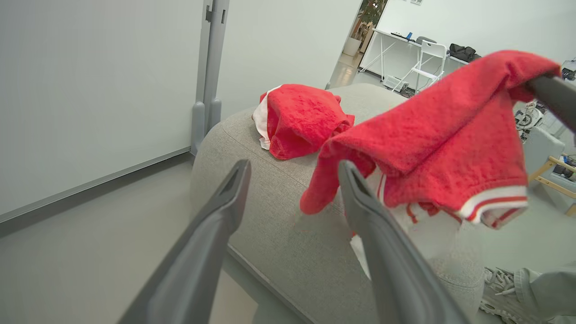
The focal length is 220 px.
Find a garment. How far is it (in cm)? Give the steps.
Location: (299, 116)
Edges: (258, 131), (339, 105)
Apparent span = √((339 − 258)² + (131 − 105)²) = 85 px
Real span ≈ 14.2 cm
Depth = focal length × real span / apparent span = 220 × 14.2 / 85 = 36.8 cm
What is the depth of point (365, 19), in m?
3.910
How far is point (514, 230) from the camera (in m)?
1.059
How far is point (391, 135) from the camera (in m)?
0.146
